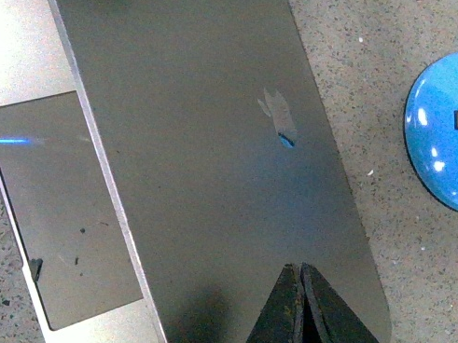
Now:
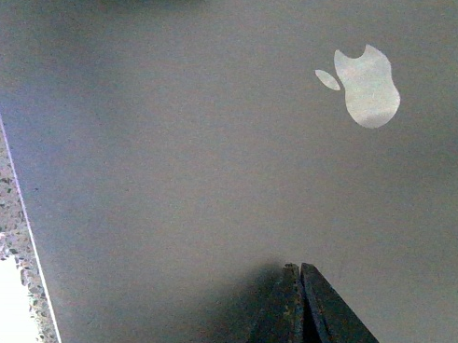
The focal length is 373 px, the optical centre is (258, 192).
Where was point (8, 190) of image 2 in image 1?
out of view
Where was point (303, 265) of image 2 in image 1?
on the gripper
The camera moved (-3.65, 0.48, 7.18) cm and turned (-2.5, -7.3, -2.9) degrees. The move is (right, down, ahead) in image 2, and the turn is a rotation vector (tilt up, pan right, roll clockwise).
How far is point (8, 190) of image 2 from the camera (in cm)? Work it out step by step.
In image 1: out of view, so can't triangulate
Depth by eye: about 15.1 cm
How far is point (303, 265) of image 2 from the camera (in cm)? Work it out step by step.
In image 1: it moves with the camera, so can't triangulate
Depth by eye: about 8.7 cm
